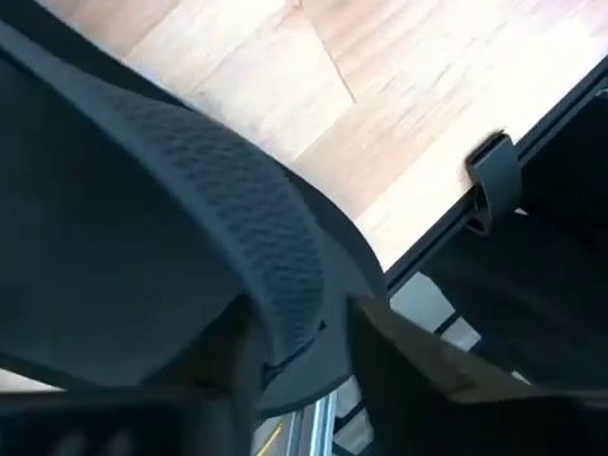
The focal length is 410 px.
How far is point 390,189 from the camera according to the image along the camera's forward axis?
203 mm

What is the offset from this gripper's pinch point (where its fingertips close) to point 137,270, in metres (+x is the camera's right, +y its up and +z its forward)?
(-0.059, 0.005, 0.031)

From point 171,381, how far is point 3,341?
113mm

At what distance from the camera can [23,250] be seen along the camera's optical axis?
12.1cm

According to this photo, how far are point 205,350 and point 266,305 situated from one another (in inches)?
1.03

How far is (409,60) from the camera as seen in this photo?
0.174 metres

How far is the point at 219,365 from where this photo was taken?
64 mm

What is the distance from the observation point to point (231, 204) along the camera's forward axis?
87 millimetres

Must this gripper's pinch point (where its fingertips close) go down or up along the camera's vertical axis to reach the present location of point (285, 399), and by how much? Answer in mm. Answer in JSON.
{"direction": "down", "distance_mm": 56}

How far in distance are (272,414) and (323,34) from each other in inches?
6.25

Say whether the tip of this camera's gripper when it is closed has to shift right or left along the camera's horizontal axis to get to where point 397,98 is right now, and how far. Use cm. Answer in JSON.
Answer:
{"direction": "right", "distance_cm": 3.9}

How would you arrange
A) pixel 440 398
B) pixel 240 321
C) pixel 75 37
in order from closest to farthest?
pixel 440 398, pixel 240 321, pixel 75 37

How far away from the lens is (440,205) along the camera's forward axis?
0.230m

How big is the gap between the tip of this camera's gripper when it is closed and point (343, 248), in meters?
0.062

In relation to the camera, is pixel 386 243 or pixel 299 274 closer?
pixel 299 274

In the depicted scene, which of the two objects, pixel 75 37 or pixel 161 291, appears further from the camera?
pixel 161 291

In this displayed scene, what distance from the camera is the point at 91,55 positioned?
0.108m

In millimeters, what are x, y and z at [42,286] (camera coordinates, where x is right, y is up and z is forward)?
(-88, -20, 129)

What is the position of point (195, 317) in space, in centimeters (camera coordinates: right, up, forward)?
(-4.3, -3.5, 15.8)

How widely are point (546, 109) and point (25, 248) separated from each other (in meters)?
0.262

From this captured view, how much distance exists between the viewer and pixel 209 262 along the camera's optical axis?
5.82 inches

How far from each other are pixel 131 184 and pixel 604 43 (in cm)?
26.5

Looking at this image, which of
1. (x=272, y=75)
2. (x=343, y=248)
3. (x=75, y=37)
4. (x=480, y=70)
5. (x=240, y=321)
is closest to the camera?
(x=240, y=321)

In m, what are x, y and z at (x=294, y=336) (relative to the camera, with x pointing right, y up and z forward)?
(-0.003, -0.027, 0.103)

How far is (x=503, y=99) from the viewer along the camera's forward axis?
220mm

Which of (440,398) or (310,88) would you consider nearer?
(440,398)

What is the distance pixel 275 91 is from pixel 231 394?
0.113 m
